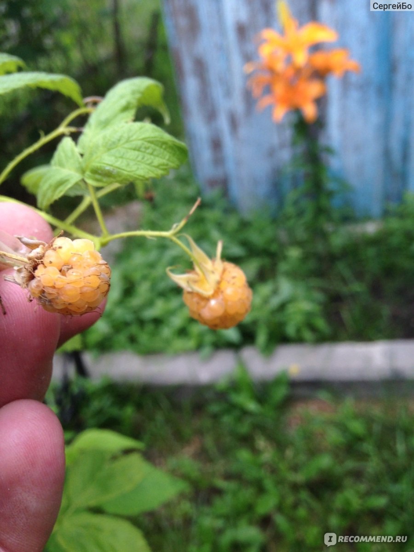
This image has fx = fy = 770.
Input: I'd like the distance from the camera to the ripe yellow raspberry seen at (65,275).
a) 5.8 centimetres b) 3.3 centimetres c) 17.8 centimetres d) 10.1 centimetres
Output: c) 17.8 centimetres
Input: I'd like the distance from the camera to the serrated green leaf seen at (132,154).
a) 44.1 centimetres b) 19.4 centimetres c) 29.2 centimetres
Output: b) 19.4 centimetres
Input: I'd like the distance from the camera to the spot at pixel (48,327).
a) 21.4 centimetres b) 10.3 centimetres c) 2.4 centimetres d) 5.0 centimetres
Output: a) 21.4 centimetres
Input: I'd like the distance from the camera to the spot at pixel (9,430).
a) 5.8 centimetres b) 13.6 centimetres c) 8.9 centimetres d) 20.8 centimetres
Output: d) 20.8 centimetres
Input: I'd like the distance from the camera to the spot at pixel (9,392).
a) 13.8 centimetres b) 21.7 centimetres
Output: b) 21.7 centimetres
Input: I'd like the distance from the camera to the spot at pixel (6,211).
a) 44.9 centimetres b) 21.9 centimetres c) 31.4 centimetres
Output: b) 21.9 centimetres
